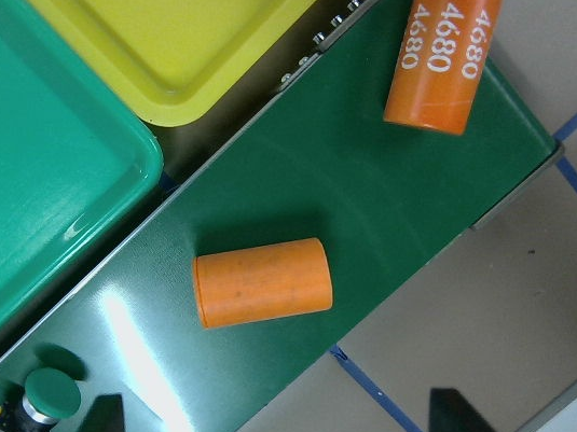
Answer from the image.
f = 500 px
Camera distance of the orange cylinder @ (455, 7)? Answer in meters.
0.272m
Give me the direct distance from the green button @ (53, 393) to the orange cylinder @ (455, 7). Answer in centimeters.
33.9cm
